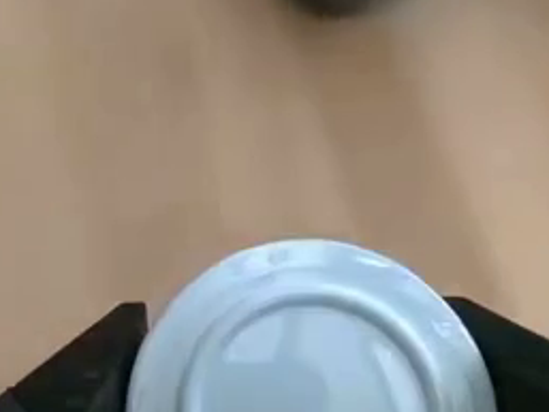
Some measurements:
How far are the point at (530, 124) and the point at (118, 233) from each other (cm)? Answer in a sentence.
The distance is about 17.1 cm.
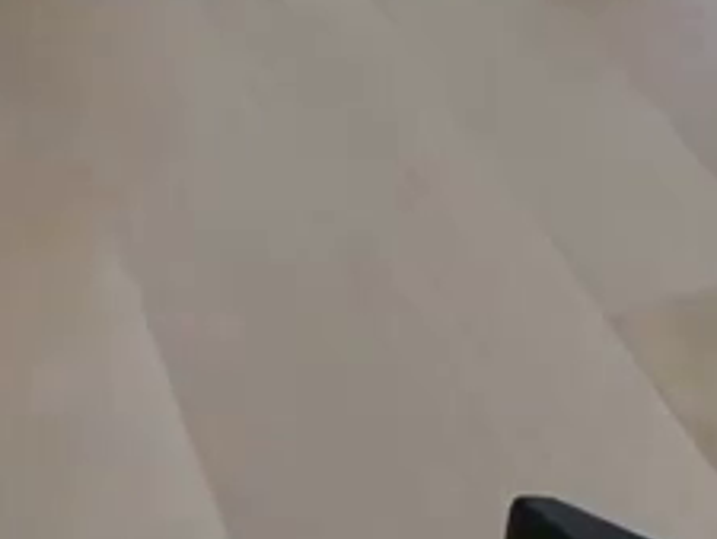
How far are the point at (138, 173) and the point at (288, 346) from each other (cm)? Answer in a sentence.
The distance is about 6.4 cm.
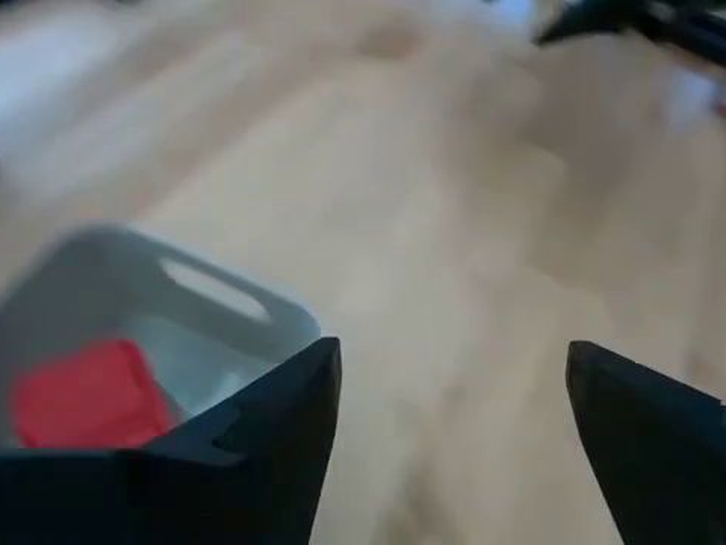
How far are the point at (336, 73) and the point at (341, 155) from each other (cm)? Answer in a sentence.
The distance is about 10.3 cm.
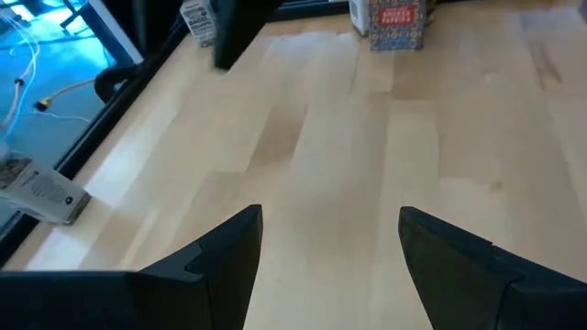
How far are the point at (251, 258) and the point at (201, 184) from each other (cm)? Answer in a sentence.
The distance is about 24.7 cm.
